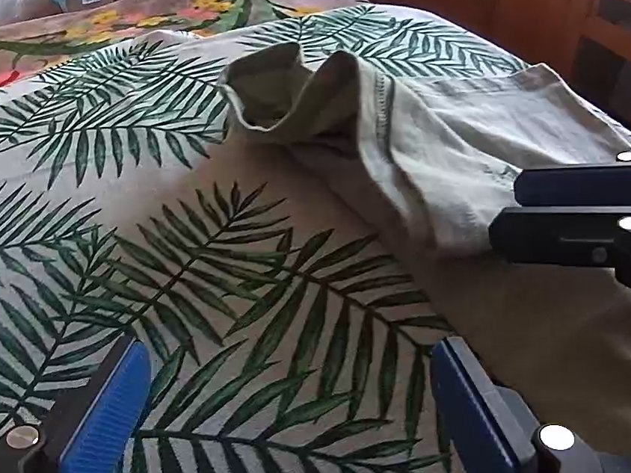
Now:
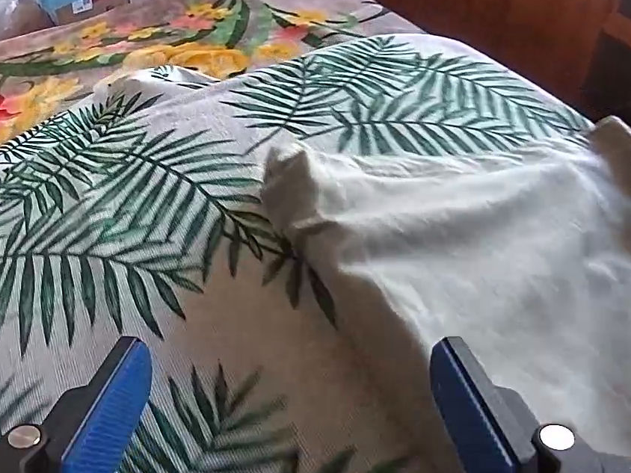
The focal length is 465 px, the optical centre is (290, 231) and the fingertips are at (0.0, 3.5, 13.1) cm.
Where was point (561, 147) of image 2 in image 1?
[504, 81]
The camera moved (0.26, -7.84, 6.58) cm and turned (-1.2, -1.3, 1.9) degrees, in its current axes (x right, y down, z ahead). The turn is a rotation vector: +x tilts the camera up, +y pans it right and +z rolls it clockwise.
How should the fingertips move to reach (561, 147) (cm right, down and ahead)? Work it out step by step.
Same point in image 1: (504, 81)
Lens distortion: too large to triangulate
Estimated depth: about 23.2 cm
Right of the camera: about 15.6 cm
Down from the camera: about -4.9 cm
From the fingertips = (right, down, depth) - fingertips = (15.6, -4.9, 23.2) - (0.0, 3.5, 13.1) = (15.6, -8.4, 10.1) cm
Would the fingertips close on that exact spot? no
